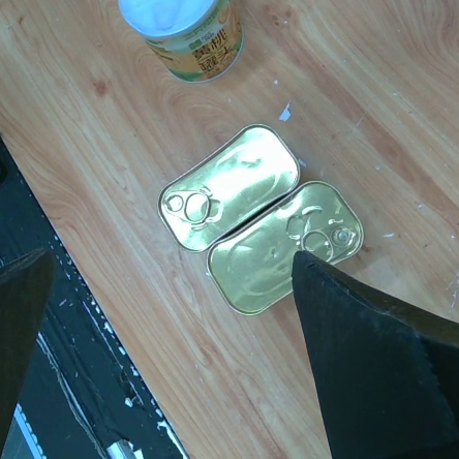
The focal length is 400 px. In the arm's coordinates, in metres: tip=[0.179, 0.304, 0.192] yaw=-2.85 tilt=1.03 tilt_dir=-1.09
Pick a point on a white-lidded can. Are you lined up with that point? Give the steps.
White-lidded can: at (176, 3)
Spot straight below the gripper: (235, 262)
Error right in the picture ≈ -0.029 m
Error up in the picture ≈ 0.171 m
Picture right, in the arm's axes = (cos(yaw), sin(yaw)) = (cos(-2.85), sin(-2.85)) = (-0.958, -0.287)
Picture up, in the arm's axes = (-sin(yaw), cos(yaw)) = (0.287, -0.958)
Move = error right · picture right + error up · picture up = -0.029 · (-0.958, -0.287) + 0.171 · (0.287, -0.958) = (0.077, -0.155) m
New position = tip + move = (0.179, 0.304) + (0.077, -0.155) = (0.256, 0.149) m
Distance to move = √(0.077² + (-0.155)²) = 0.173 m
Lined up (within 0.02 m)? 0.173 ≥ 0.02, so no
